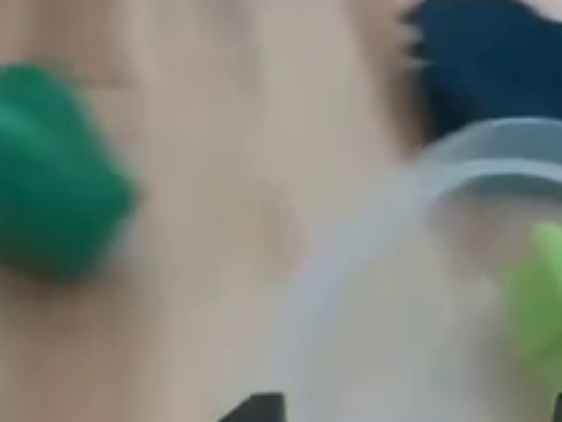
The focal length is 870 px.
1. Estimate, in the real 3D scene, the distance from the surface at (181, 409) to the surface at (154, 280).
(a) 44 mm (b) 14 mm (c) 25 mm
a
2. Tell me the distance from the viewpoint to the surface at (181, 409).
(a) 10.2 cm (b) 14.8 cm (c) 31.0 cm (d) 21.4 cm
d
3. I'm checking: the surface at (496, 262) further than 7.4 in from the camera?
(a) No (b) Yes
b
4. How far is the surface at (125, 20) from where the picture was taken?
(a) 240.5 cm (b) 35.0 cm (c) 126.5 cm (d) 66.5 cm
b
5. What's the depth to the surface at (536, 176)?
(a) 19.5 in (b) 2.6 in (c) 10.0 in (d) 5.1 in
c
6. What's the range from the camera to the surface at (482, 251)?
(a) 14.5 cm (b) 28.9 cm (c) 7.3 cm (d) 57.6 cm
b
